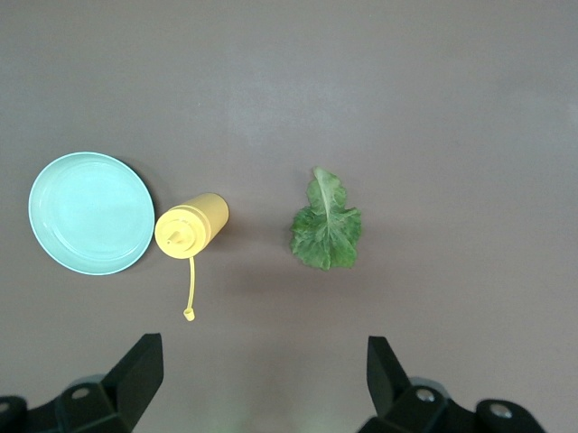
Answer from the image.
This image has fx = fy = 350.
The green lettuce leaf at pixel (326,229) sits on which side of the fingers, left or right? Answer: Right.
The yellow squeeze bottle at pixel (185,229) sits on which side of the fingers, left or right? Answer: Left.
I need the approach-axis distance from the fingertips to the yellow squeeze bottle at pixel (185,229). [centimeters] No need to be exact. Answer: 25 centimeters.
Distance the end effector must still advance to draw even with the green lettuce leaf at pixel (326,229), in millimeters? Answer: 401 millimeters.
